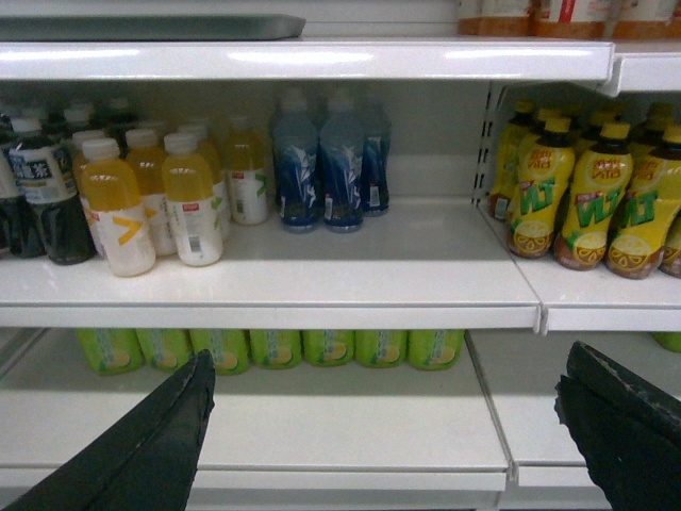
Tell me: the spot at pixel (408, 261) or the spot at pixel (607, 394), which is nearer the camera?
Answer: the spot at pixel (607, 394)
Find out if the spot at pixel (302, 395) is farther than 100 centimeters from the camera
Answer: no
Q: distance between the spot at pixel (302, 395) and the spot at pixel (188, 287), in cm?
Answer: 30.2 centimeters
Tell me if the spot at pixel (435, 30) is farther away than the spot at pixel (188, 287).
Answer: yes
